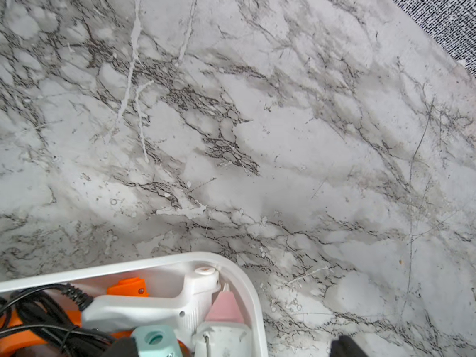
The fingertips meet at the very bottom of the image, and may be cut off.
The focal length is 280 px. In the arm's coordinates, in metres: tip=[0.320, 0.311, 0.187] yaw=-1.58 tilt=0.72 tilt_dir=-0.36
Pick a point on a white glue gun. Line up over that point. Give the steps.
White glue gun: pixel (113, 314)
Going straight down, the gripper lands at: (186, 300)
Offset right in the image ~ -0.052 m
Offset up in the image ~ -0.006 m
Image right, in the arm's axes = (cos(yaw), sin(yaw)) = (cos(-1.58), sin(-1.58)) = (-0.009, -1.000)
Image up, in the arm's axes = (-sin(yaw), cos(yaw)) = (1.000, -0.009)
Move = offset right * image right + offset up * image up = -0.052 * (-0.009, -1.000) + (-0.006) * (1.000, -0.009) = (-0.006, 0.052) m
Goal = tip + move = (0.320, 0.311) + (-0.006, 0.052) = (0.314, 0.363) m
Distance to move = sqrt((-0.006)**2 + 0.052**2) = 0.052 m
Lined up before moving (within 0.02 m)? 0.052 >= 0.02, so no
